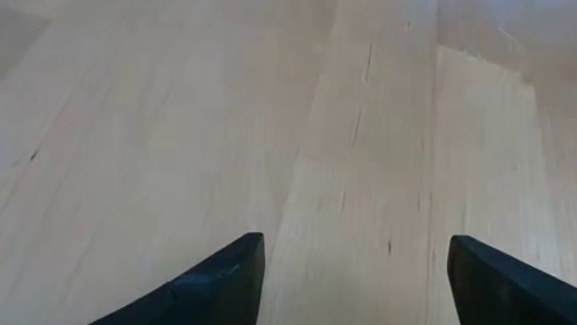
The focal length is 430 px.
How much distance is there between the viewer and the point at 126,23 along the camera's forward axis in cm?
15.4

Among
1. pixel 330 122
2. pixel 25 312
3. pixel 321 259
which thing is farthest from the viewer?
pixel 330 122

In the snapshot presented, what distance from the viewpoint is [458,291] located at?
0.313 ft

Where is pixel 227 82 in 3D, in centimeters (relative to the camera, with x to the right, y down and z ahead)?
(-2.0, -2.7, 14.8)

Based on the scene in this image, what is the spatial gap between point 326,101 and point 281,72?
0.064 ft

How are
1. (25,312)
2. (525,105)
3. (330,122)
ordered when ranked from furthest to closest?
(525,105) → (330,122) → (25,312)

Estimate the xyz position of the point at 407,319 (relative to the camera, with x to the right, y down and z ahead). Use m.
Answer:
(0.033, 0.043, 0.114)

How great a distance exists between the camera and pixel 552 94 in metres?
0.18

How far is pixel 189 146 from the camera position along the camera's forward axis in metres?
0.13

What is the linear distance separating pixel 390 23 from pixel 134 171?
12.3 centimetres

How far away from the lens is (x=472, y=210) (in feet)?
0.45

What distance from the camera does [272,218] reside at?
0.12 meters

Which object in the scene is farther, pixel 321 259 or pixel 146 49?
pixel 146 49

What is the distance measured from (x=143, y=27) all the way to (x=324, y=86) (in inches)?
2.62

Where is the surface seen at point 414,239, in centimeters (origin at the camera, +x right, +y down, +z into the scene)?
(3.8, 2.3, 12.8)

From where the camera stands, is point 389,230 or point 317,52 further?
point 317,52

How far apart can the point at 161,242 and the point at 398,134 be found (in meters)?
0.09

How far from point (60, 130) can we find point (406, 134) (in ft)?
0.36

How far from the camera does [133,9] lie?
0.16m

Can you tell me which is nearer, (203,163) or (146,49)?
(203,163)

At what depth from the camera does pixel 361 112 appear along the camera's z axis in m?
0.15

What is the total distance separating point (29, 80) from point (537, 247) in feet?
0.55

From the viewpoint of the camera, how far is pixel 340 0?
185mm
